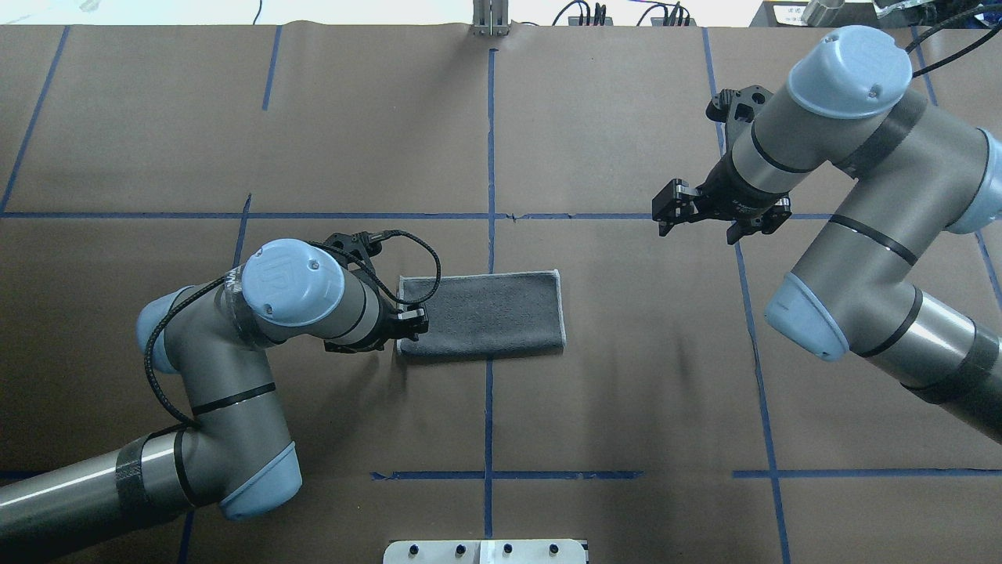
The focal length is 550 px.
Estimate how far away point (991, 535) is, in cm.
73.6
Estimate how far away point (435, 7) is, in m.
1.20
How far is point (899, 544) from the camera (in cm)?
73.2
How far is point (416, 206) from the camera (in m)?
0.90
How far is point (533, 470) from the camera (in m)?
0.76
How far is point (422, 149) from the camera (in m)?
0.94
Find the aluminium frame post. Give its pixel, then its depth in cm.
(490, 17), 99.0 cm
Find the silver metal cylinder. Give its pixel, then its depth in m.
(818, 13), 1.079 m
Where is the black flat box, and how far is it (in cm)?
(769, 14), 111.1 cm
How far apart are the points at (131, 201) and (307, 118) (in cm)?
31.5
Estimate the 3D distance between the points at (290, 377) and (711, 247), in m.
0.68
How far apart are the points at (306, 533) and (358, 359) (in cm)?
24.1
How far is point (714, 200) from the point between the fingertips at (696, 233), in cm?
12.2
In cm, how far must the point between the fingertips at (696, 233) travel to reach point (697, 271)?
15.9
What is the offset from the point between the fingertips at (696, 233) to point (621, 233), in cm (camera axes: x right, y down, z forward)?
-6.3, -1.4, 16.8
